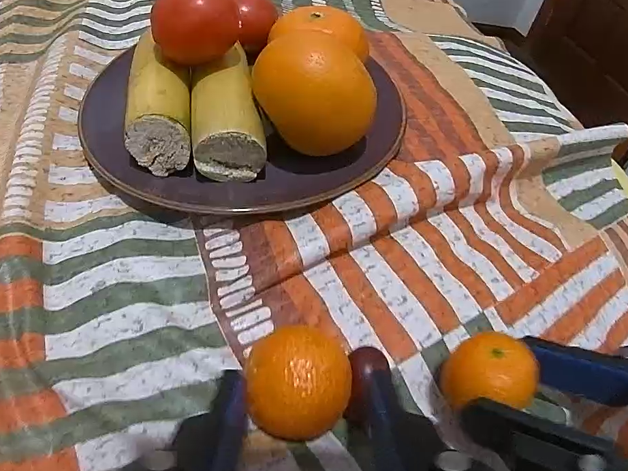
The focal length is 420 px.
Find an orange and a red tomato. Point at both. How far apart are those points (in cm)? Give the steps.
Orange: pixel (298, 372), depth ≈ 12.4 cm
Red tomato: pixel (196, 16), depth ≈ 17.5 cm
Gap across the image ≈ 16.8 cm
Depth gap = 17.5 − 12.4 = 5.1 cm
Straight-line distance = √(gap across the image² + depth gap²) = √(16.8² + 5.1²) = 17.6 cm
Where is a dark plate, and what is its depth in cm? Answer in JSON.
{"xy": [291, 182], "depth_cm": 20.6}
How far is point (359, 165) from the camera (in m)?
0.209
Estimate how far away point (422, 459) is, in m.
0.081
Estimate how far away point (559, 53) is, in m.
1.584
